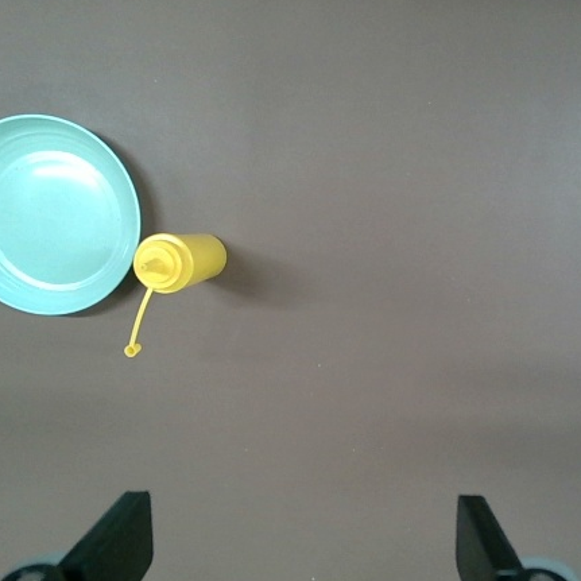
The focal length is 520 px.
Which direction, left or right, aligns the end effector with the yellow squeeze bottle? Left.
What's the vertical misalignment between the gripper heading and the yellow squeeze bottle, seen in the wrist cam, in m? Up: 0.07 m.
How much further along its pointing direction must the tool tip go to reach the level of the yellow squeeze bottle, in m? Roughly 0.26 m.
